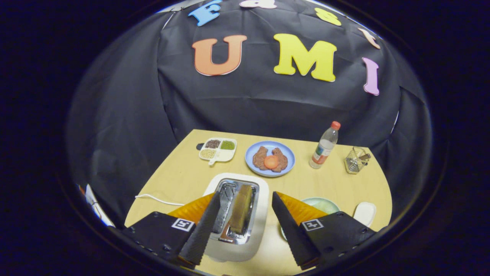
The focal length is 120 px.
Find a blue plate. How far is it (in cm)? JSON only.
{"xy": [285, 151], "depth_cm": 53.3}
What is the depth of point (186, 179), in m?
0.386
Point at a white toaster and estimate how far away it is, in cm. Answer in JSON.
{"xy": [260, 225], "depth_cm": 14.8}
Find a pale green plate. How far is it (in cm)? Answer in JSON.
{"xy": [325, 203], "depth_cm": 28.3}
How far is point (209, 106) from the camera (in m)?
0.682
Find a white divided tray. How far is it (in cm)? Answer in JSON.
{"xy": [218, 155], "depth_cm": 49.5}
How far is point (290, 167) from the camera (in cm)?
44.9
